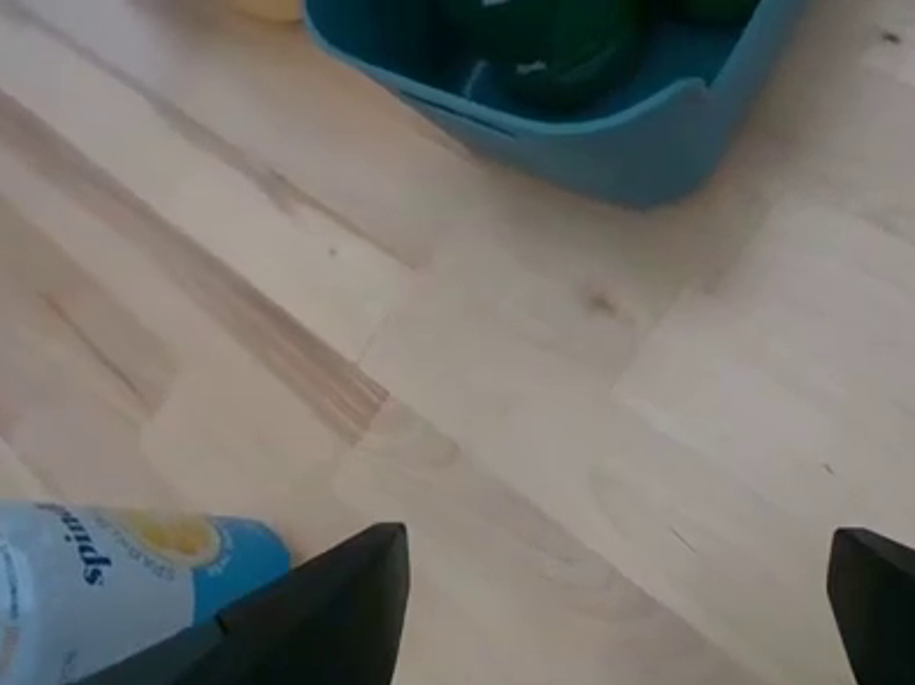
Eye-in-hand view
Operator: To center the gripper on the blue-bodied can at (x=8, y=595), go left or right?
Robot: Left!
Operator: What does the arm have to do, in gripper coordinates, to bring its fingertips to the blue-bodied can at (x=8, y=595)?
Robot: 15.0 cm left, then 5.4 cm down, then 6.7 cm forward.
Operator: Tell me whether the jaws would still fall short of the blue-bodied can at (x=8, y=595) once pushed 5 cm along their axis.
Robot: Yes.
